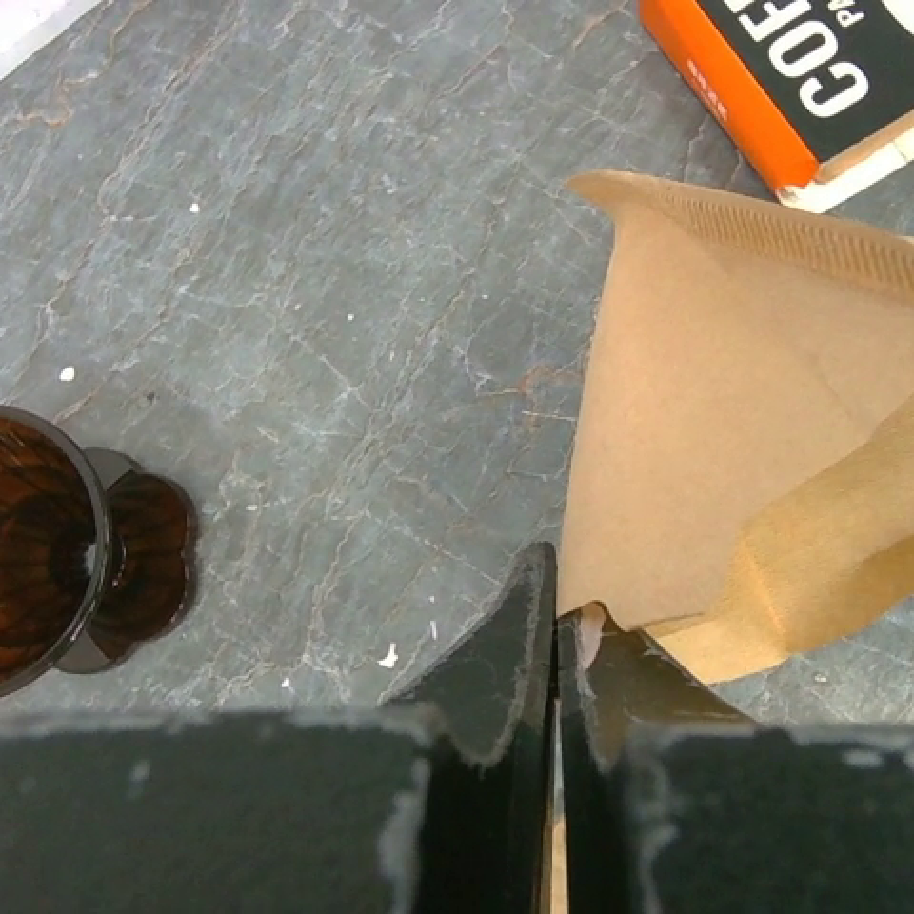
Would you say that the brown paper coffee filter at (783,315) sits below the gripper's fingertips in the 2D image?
No.

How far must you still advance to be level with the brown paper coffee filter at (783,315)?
Roughly 0.017 m.

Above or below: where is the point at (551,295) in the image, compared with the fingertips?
In the image, the point at (551,295) is above the fingertips.

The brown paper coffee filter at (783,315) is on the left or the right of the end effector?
Hmm, right.

